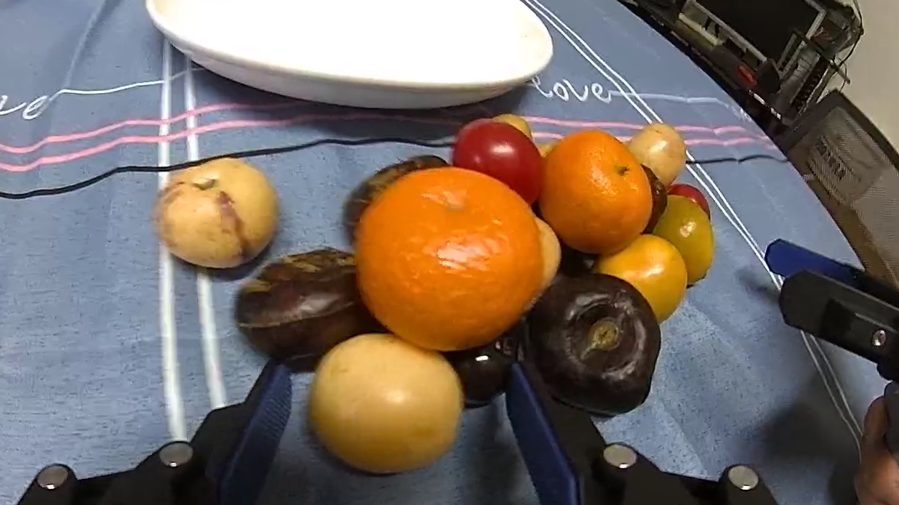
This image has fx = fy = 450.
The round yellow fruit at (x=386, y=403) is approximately 4 cm in width.
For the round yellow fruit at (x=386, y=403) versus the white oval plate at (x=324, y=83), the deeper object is the white oval plate.
